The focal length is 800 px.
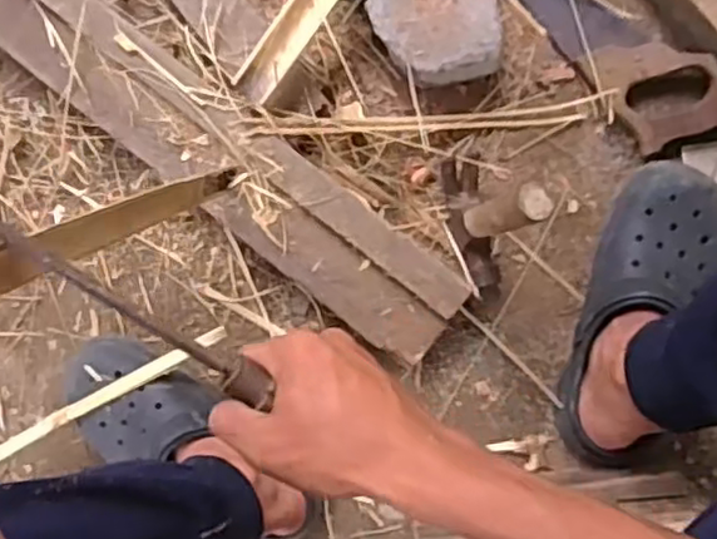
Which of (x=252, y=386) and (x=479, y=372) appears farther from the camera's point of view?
(x=479, y=372)

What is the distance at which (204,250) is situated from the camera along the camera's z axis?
81.6cm

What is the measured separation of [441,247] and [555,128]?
0.159 meters

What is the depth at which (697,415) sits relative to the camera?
1.996 ft

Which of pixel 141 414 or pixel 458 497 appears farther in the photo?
pixel 141 414

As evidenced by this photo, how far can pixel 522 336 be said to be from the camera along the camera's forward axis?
31.48 inches

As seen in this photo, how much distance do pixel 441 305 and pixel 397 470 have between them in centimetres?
37.1

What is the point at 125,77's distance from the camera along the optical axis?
76.9 centimetres

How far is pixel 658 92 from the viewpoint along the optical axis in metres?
0.792

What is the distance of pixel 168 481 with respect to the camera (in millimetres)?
574

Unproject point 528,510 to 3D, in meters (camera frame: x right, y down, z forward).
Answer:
(0.074, 0.106, 0.371)

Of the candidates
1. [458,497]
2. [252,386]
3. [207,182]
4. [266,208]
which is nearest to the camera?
[458,497]

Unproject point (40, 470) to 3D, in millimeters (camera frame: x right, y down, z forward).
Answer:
(-339, 214, 833)

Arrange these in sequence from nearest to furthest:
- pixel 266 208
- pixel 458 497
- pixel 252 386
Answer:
pixel 458 497 → pixel 252 386 → pixel 266 208

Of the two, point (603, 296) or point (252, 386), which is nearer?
point (252, 386)

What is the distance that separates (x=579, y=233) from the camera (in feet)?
2.662

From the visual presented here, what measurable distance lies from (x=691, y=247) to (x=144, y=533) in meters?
0.519

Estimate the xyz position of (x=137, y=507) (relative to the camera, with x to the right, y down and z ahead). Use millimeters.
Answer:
(-152, 162, 543)

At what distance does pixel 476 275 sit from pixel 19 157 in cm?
50.0

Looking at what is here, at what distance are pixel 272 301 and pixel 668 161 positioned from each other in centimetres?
39.2

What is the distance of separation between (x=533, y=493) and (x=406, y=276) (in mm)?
386

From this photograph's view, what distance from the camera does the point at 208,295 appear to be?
0.814 m

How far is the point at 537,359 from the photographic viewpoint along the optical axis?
80.1cm
